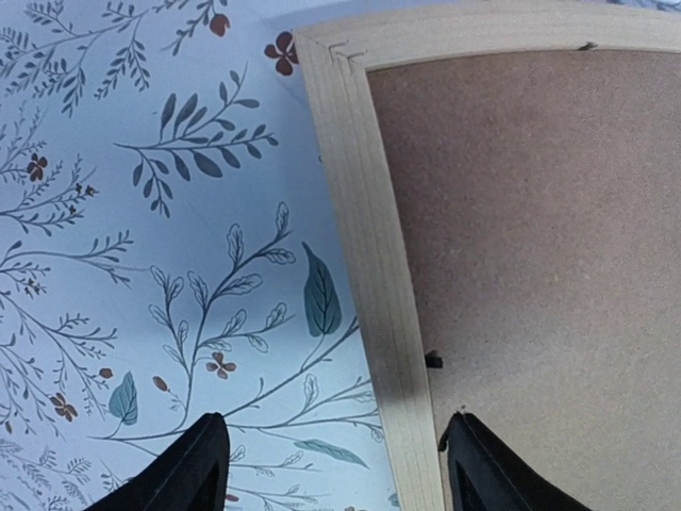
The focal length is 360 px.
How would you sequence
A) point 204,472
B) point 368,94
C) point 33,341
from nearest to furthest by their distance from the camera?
1. point 204,472
2. point 368,94
3. point 33,341

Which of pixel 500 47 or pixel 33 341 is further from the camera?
pixel 33 341

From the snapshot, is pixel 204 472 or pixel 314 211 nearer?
pixel 204 472

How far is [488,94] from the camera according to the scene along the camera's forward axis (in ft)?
0.331

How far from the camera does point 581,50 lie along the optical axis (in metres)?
0.095

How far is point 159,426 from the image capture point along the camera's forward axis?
14.4cm

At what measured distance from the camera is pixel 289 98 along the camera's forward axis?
0.398 feet

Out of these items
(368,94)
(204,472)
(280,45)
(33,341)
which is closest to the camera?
(204,472)

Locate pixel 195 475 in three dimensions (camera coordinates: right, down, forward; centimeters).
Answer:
(-3.3, 5.3, 6.9)

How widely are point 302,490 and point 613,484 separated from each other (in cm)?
16.4

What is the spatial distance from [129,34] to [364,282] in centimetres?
14.0

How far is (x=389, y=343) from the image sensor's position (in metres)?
0.109

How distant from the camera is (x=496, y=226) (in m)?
0.107

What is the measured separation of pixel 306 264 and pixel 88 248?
97mm

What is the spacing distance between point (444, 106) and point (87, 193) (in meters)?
0.143

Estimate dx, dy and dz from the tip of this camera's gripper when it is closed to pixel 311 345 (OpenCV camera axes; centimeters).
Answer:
(-1.0, -1.6, 4.1)

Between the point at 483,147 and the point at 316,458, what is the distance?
0.142 m

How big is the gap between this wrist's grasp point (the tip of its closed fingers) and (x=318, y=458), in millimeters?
65

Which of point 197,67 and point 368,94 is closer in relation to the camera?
point 368,94

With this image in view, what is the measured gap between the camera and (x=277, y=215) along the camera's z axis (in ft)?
0.419

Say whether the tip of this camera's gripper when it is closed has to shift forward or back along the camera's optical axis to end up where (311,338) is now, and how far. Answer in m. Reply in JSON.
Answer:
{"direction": "forward", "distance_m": 0.041}

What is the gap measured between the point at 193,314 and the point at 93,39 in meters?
0.131

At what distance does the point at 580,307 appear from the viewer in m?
0.110

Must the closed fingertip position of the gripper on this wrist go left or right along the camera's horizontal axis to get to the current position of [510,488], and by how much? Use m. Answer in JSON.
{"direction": "right", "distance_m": 0.034}

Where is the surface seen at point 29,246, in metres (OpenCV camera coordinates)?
(-0.150, -0.002, 0.133)

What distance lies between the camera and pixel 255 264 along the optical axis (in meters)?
0.131

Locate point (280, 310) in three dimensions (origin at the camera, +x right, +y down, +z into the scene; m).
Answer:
(-0.021, 0.022, 0.133)
